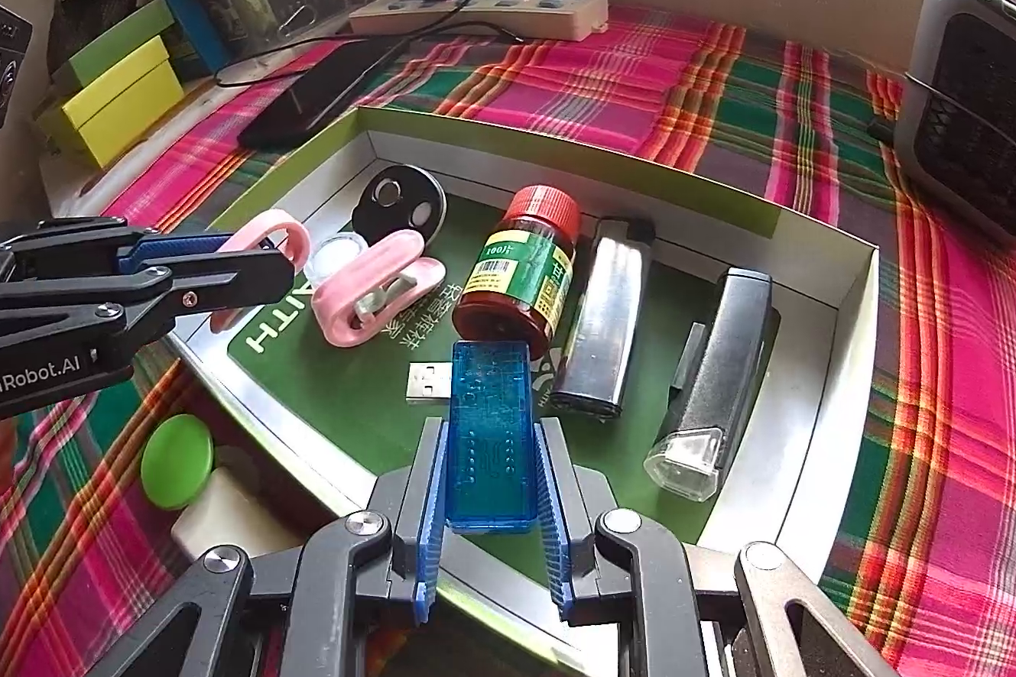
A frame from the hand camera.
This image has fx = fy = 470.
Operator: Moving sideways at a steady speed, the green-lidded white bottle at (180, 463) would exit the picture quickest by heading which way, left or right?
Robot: Left
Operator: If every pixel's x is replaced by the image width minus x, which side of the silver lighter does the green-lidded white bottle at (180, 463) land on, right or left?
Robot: Right
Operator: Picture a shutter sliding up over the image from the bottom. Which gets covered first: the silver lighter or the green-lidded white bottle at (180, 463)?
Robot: The green-lidded white bottle
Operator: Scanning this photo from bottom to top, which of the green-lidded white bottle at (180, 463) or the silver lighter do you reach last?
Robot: The silver lighter
